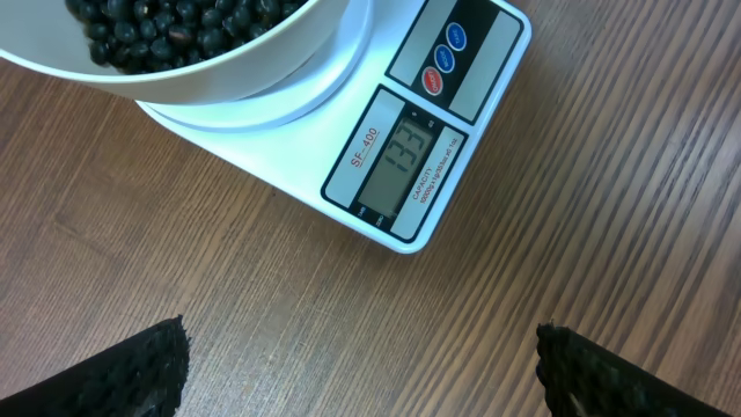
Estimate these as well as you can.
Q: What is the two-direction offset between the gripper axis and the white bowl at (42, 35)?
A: left by 131 mm; up by 69 mm
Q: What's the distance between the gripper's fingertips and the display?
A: around 123 mm
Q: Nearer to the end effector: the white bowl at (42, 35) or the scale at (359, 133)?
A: the scale
